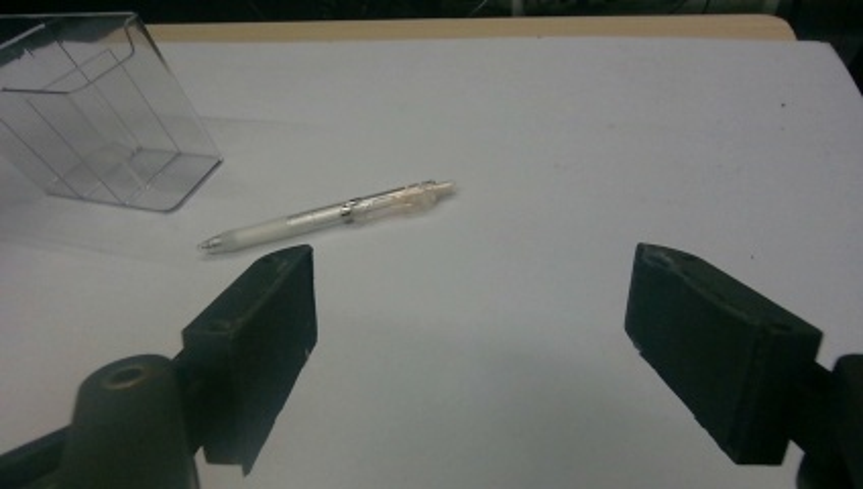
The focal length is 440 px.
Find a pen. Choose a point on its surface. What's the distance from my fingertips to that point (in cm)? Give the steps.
Where the fingertips would meet: at (465, 269), depth ≈ 11.2 cm
Pen: at (324, 216), depth ≈ 24.8 cm
Ahead = object depth - fingertip depth = 24.8 - 11.2 = 13.6 cm
Right of the fingertips ≈ -6.8 cm
Down from the fingertips ≈ -2.1 cm
Total distance = √(ahead² + right² + down²) = √(13.6² + (-6.8)² + (-2.1)²) = 15.3 cm
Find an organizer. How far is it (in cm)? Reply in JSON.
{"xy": [96, 113], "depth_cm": 23.3}
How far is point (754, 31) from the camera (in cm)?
35.7
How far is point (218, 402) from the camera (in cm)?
6.5
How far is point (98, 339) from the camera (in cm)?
22.4
